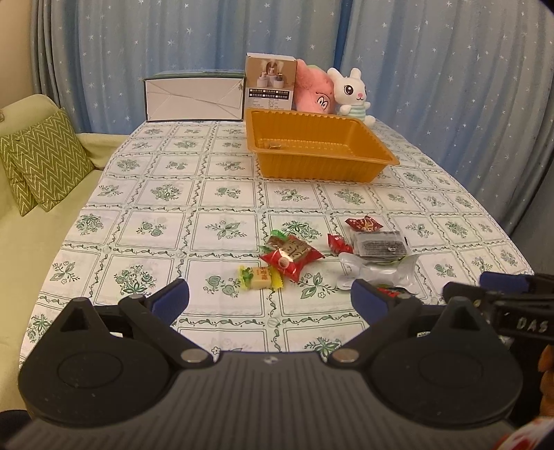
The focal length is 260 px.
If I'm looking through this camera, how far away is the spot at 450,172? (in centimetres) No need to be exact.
101

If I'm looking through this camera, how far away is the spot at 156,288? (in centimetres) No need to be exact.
25

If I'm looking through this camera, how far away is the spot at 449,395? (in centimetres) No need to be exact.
4

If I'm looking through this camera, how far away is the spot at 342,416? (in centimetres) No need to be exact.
4

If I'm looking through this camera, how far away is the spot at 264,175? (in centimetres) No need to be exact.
44

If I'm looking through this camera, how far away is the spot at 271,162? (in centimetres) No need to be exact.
41

